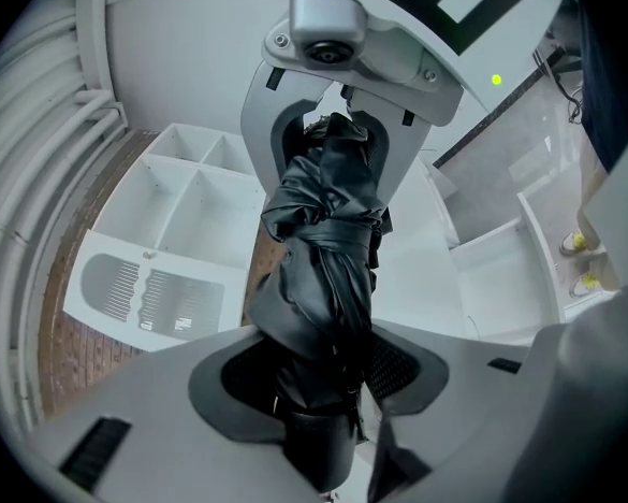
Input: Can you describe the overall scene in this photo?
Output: A grey gripper is seen up close with a bundle of shiny black material held in the middle of the view. Below it are white open compartments and a strip of brown wood-look floor, with white pipes along one side. Part of a person wearing shoes with yellow details is visible on the right.
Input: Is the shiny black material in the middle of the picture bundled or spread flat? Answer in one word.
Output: Bundled
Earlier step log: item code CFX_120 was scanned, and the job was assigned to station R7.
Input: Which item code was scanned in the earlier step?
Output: The item code scanned was CFX_120.
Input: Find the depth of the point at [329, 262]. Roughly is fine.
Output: 95 mm
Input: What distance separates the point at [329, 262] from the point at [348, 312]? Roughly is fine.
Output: 31 mm
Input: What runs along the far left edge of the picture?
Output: White pipes
